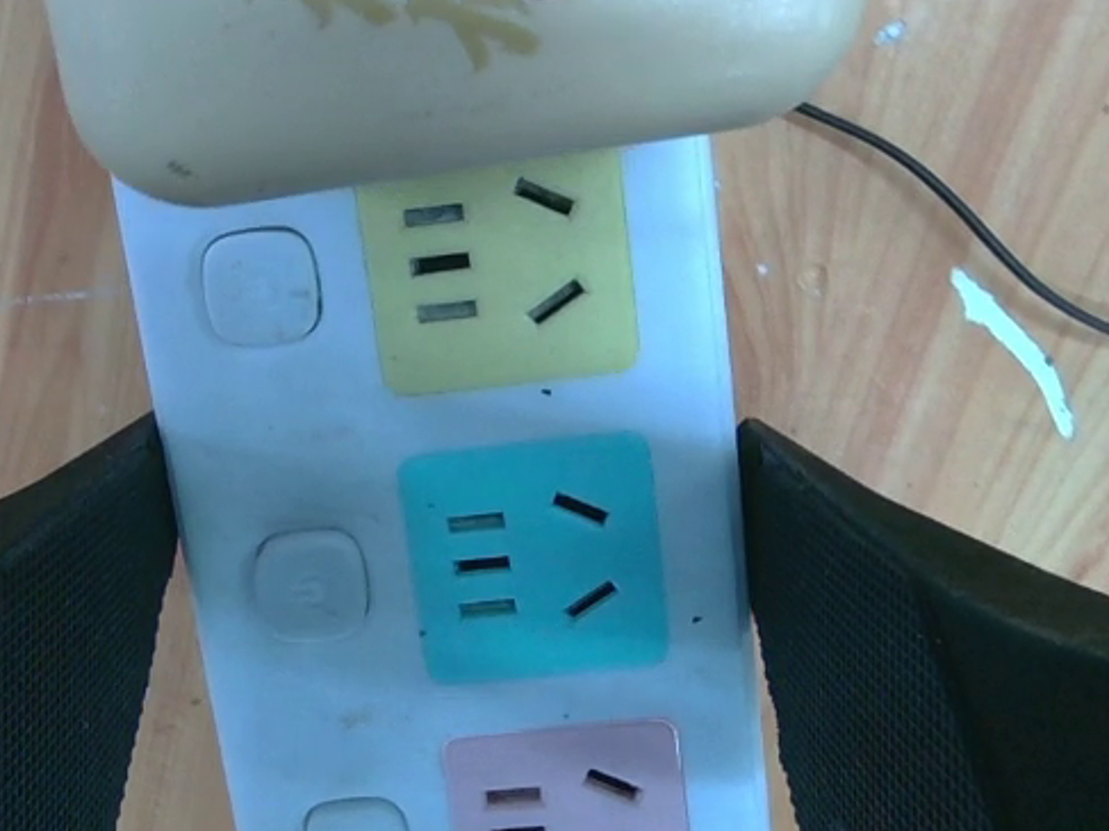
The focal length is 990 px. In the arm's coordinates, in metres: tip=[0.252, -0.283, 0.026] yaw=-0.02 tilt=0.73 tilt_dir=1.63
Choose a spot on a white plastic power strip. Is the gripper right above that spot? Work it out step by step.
White plastic power strip: at (360, 757)
Going straight down, the gripper lands at: (463, 428)
Offset right in the picture ≈ -0.009 m
Offset up in the picture ≈ -0.033 m
Picture right, in the arm's axes = (cos(yaw), sin(yaw)) = (cos(-0.02), sin(-0.02)) = (1.000, -0.020)
Picture up, in the arm's axes = (-sin(yaw), cos(yaw)) = (0.020, 1.000)
Move = offset right · picture right + offset up · picture up = -0.009 · (1.000, -0.020) + (-0.033) · (0.020, 1.000) = (-0.010, -0.033) m
New position = tip + move = (0.252, -0.283) + (-0.010, -0.033) = (0.242, -0.316) m
Length of the move = √((-0.010)² + (-0.033)²) = 0.034 m
Lined up (within 0.02 m)? 0.034 ≥ 0.02, so no
